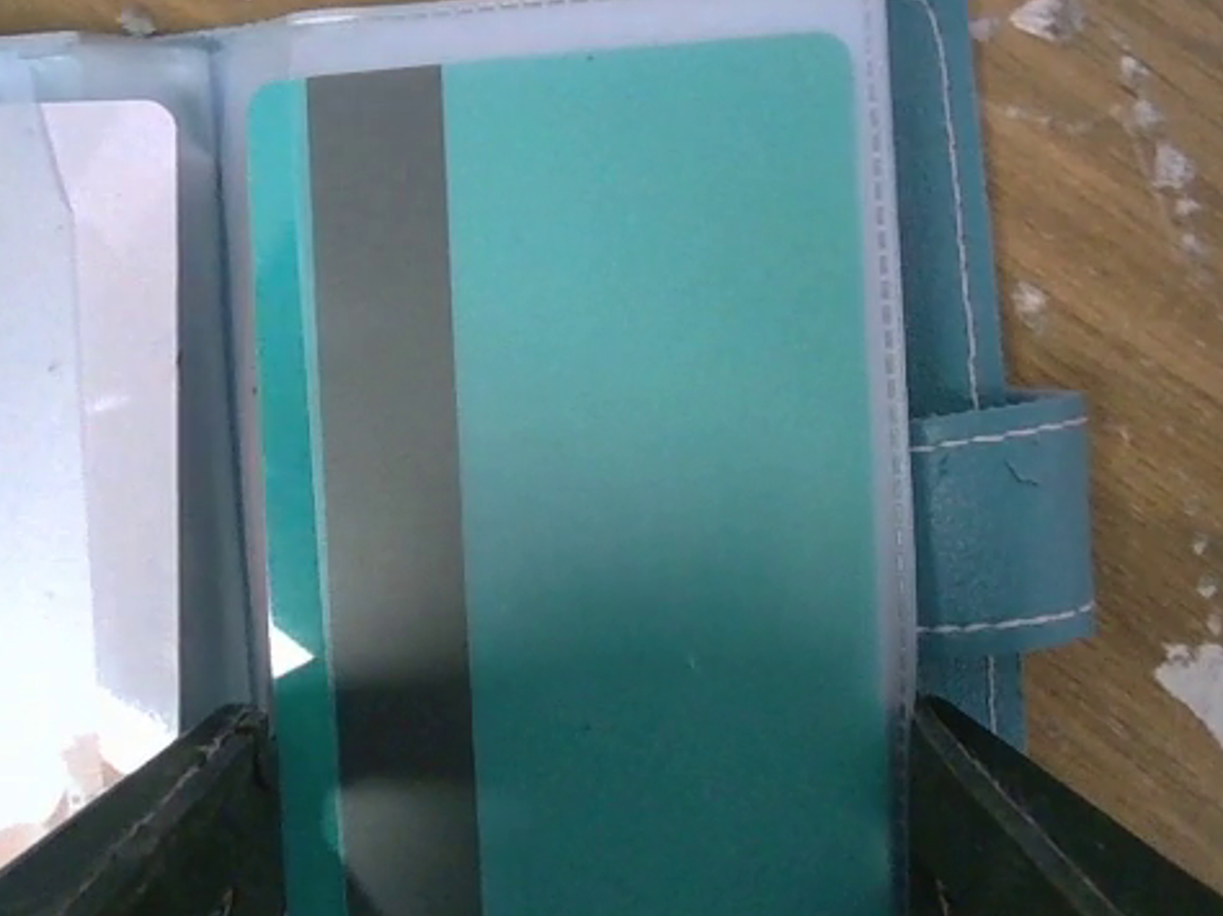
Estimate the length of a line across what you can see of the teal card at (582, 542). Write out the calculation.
True span ≈ 5.4 cm
Edges: (269, 557), (883, 528)
Span in pixels = √((883 - 269)² + (557 - 528)²) = 615 px
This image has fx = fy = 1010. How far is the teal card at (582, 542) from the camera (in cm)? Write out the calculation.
Depth = focal length · true span / span in pixels = 1010 · 5.4 / 615 = 8.9 cm
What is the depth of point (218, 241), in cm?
9.6
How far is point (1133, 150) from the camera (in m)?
0.101
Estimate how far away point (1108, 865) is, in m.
0.063
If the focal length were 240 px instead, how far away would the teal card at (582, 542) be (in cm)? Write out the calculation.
Depth = focal length · true span / span in pixels = 240 · 5.4 / 615 = 2.1 cm
